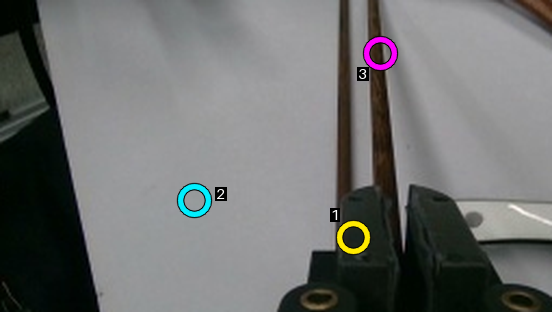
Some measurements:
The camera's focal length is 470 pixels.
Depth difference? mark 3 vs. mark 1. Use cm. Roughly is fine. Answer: Around 12cm, I think.
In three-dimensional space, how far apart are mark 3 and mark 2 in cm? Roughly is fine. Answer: 10cm or so.
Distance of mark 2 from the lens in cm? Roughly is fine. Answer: Mark 2 sits about 20cm away.
